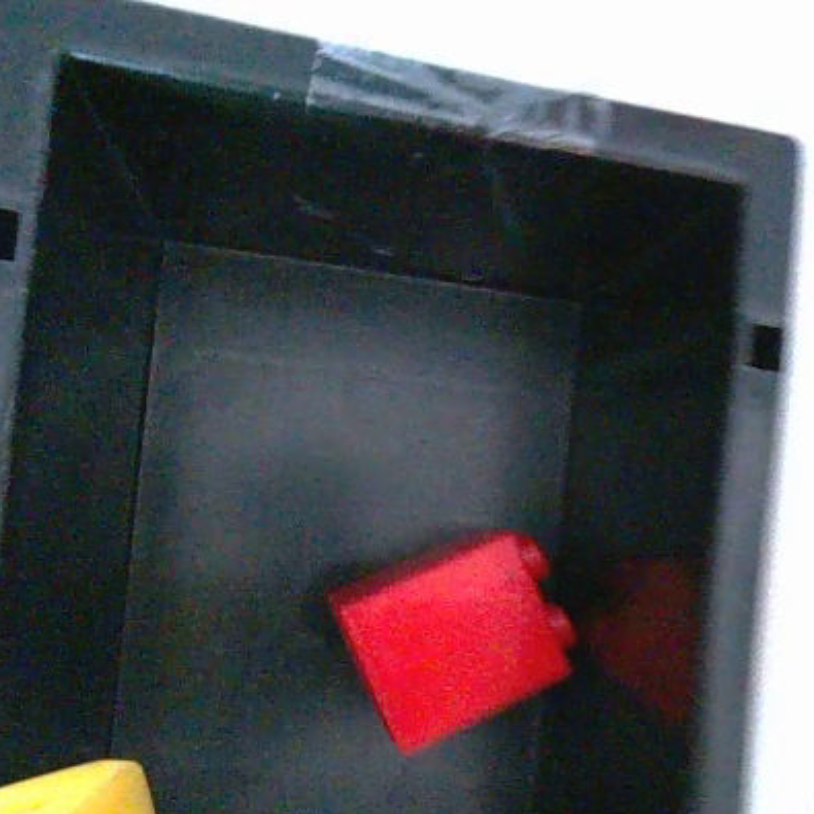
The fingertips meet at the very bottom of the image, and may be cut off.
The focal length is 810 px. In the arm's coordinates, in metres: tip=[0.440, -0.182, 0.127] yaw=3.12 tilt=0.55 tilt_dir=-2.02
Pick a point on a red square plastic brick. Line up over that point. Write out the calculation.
Red square plastic brick: pixel (452, 635)
Spot straight below the gripper: (398, 693)
Error right in the image ≈ 0.011 m
Error up in the image ≈ 0.010 m
Image right, in the arm's axes = (cos(yaw), sin(yaw)) = (cos(3.12), sin(3.12)) = (-1.000, 0.022)
Image up, in the arm's axes = (-sin(yaw), cos(yaw)) = (-0.022, -1.000)
Move = error right · image right + error up · image up = 0.011 · (-1.000, 0.022) + 0.010 · (-0.022, -1.000) = (-0.011, -0.010) m
Target = tip + move = (0.440, -0.182) + (-0.011, -0.010) = (0.429, -0.192) m
Length of the move = √((-0.011)² + (-0.010)²) = 0.015 m
Lined up to begin with (within 0.02 m)? 0.015 < 0.02, so yes
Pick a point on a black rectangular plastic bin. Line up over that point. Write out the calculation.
Black rectangular plastic bin: pixel (767, 433)
Spot straight below the gripper: (398, 693)
Error right in the image ≈ 0.052 m
Error up in the image ≈ 0.046 m
Image right, in the arm's axes = (cos(yaw), sin(yaw)) = (cos(3.12), sin(3.12)) = (-1.000, 0.022)
Image up, in the arm's axes = (-sin(yaw), cos(yaw)) = (-0.022, -1.000)
Move = error right · image right + error up · image up = 0.052 · (-1.000, 0.022) + 0.046 · (-0.022, -1.000) = (-0.053, -0.045) m
Target = tip + move = (0.440, -0.182) + (-0.053, -0.045) = (0.387, -0.227) m
Length of the move = √((-0.053)² + (-0.045)²) = 0.070 m
Lined up to begin with (within 0.02 m)? 0.070 ≥ 0.02, so no
